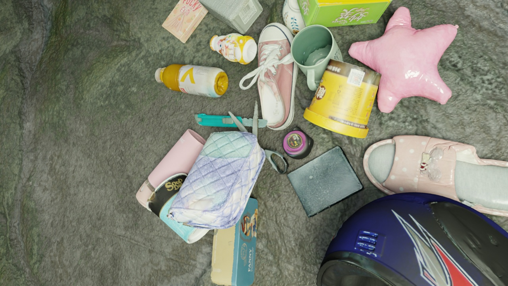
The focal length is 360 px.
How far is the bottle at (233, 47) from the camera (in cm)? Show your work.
Edge pixels: (209, 42), (256, 52)
Actual span parallel to the image plane ≈ 11.0 cm
Span in pixels = √((256 - 209)² + (52 - 42)²) = 48 px
Distance from the camera = focal length × actual span / span in pixels = 360 × 11.0 / 48 = 82.5 cm
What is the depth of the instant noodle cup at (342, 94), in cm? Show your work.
Edge pixels: (353, 64), (333, 131)
Actual span parallel to the image plane ≈ 12.5 cm
Span in pixels = √((353 - 333)² + (131 - 64)²) = 70 px
Distance from the camera = focal length × actual span / span in pixels = 360 × 12.5 / 70 = 64.3 cm
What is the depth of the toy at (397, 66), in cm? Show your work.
Edge pixels: (348, 49), (447, 48)
Actual span parallel to the image plane ≈ 17.5 cm
Span in pixels = √((447 - 348)² + (49 - 48)²) = 99 px
Distance from the camera = focal length × actual span / span in pixels = 360 × 17.5 / 99 = 63.6 cm
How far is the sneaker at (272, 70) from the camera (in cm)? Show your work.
Edge pixels: (277, 22), (268, 127)
Actual span parallel to the image plane ≈ 21.9 cm
Span in pixels = √((277 - 268)² + (127 - 22)²) = 105 px
Distance from the camera = focal length × actual span / span in pixels = 360 × 21.9 / 105 = 75.1 cm
